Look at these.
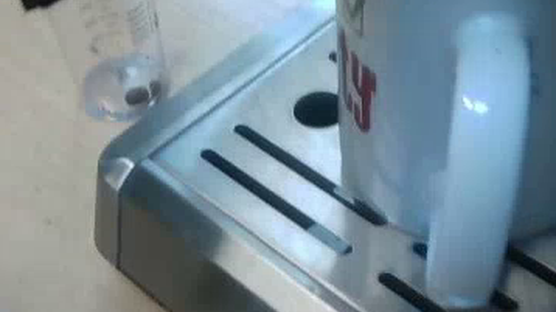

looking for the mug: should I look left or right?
right
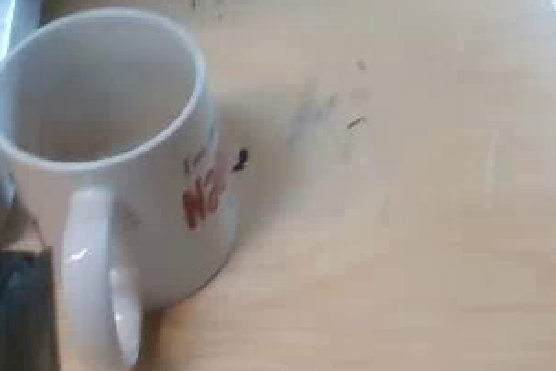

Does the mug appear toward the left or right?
left
